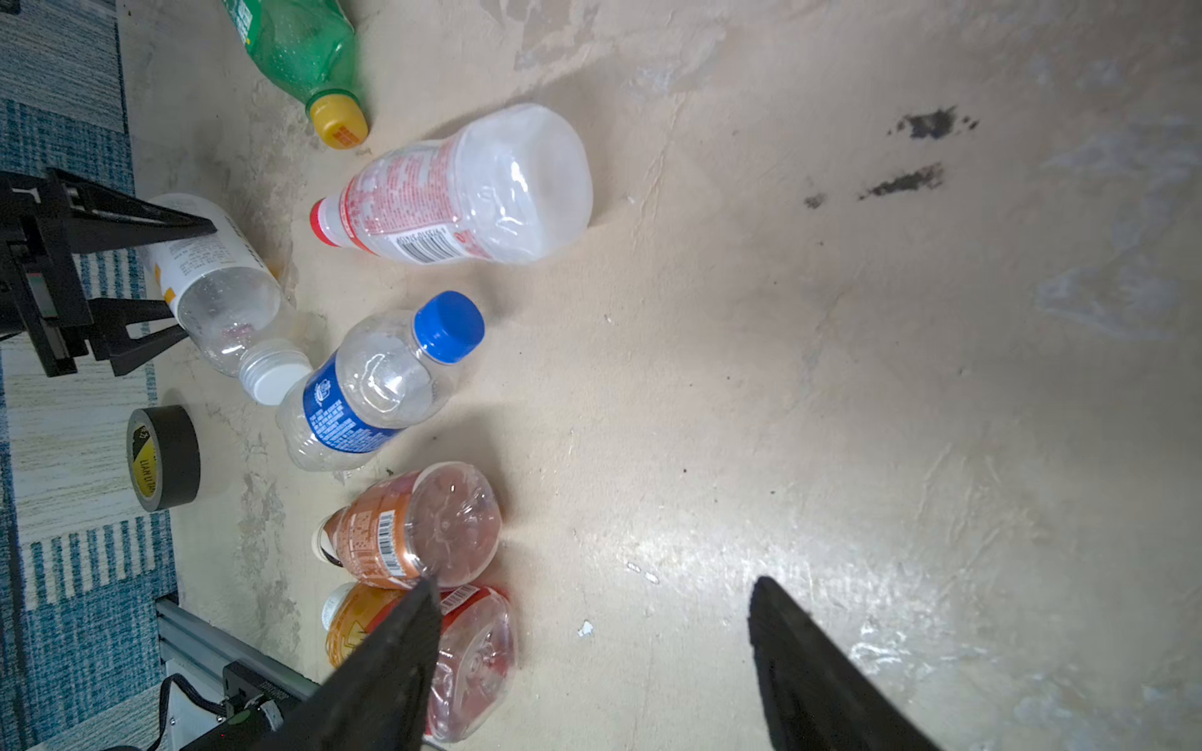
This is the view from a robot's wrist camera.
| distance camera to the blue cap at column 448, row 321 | 0.20 m |
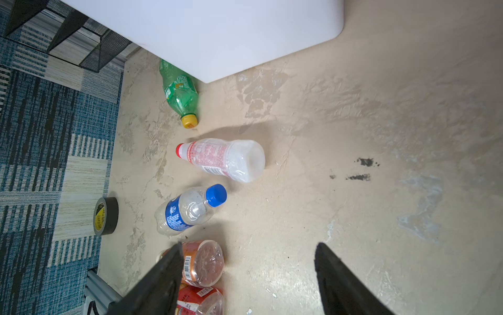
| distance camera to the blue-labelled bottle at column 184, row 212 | 0.28 m |
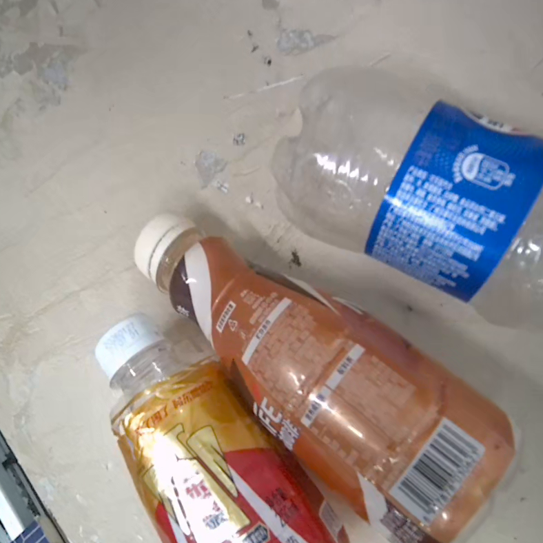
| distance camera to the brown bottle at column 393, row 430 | 0.15 m |
